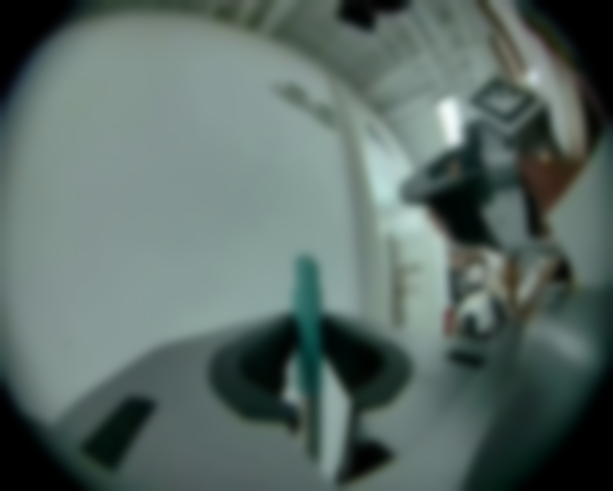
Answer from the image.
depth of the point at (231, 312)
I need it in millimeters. Approximately 146 mm.
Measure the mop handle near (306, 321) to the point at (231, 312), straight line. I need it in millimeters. Approximately 101 mm.
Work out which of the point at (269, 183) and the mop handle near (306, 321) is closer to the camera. The mop handle near (306, 321).
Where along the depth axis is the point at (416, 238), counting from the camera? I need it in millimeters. Approximately 740 mm.
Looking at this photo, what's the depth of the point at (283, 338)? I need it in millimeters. Approximately 89 mm.
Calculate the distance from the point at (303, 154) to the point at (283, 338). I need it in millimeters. Approximately 307 mm.
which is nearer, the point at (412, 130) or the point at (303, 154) The point at (303, 154).
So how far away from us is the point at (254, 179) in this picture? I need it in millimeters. Approximately 194 mm.
